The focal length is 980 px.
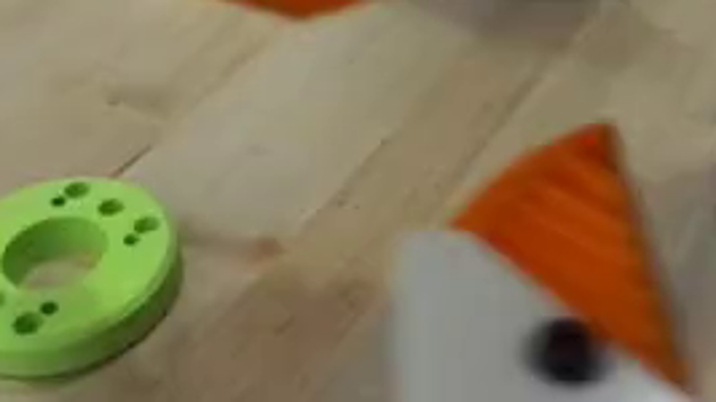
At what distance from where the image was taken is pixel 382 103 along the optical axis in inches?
18.75

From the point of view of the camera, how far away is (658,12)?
527 millimetres

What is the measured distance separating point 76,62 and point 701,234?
32.0cm

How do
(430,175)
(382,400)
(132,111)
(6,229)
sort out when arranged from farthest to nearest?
(132,111) → (430,175) → (6,229) → (382,400)

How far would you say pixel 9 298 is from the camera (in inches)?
14.38

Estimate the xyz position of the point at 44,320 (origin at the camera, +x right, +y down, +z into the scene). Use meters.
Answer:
(-0.109, 0.041, 0.358)

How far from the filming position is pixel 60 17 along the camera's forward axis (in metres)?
0.543

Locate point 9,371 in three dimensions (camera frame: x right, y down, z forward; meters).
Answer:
(-0.121, 0.059, 0.359)

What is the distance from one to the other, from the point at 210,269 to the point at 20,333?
74mm

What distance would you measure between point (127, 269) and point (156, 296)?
15 mm

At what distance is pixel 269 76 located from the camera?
1.624 feet

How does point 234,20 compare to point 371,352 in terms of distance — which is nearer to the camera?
point 371,352

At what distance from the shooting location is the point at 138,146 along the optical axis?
0.459 m

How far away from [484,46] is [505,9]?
1.57 inches

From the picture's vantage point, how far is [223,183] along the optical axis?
43.8 cm

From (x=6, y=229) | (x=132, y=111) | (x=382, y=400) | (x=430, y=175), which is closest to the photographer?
(x=382, y=400)

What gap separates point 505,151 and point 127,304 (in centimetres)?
18.1

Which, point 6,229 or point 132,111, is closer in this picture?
point 6,229

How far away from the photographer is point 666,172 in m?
0.429

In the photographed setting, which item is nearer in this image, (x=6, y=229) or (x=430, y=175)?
(x=6, y=229)

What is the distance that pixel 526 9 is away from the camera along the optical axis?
0.534m

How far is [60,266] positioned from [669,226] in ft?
0.818

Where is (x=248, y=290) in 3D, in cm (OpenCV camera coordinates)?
(-4.2, 3.5, 39.0)
